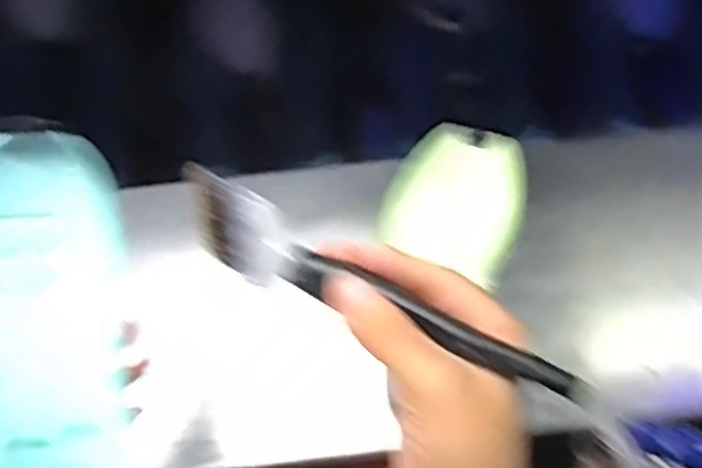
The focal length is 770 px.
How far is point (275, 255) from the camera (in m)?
0.291
